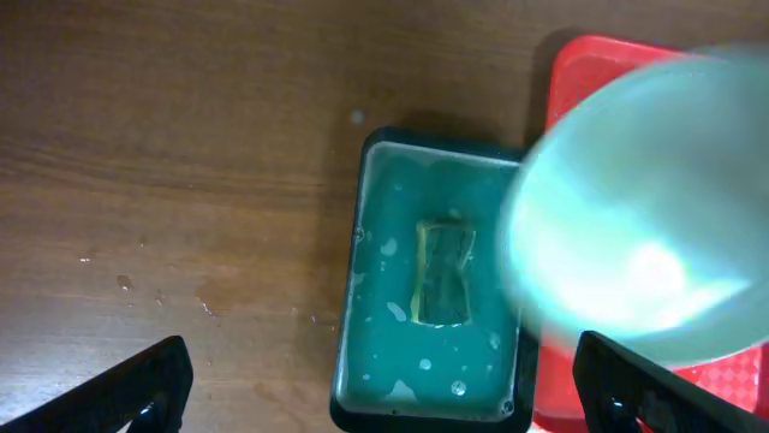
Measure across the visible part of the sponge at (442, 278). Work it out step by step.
Physical span ≈ 9.8 cm
Endpoints: (440, 325), (446, 222)
Span in the image = √((446 - 440)² + (325 - 222)²) = 103 px
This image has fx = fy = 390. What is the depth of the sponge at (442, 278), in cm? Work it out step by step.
Distance from the camera = focal length × physical span / span in the image = 390 × 9.8 / 103 = 37.1 cm
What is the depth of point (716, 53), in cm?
44.5
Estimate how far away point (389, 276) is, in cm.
37.7
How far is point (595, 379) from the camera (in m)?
0.087
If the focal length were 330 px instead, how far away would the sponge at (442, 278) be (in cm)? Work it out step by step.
Distance from the camera = focal length × physical span / span in the image = 330 × 9.8 / 103 = 31.4 cm
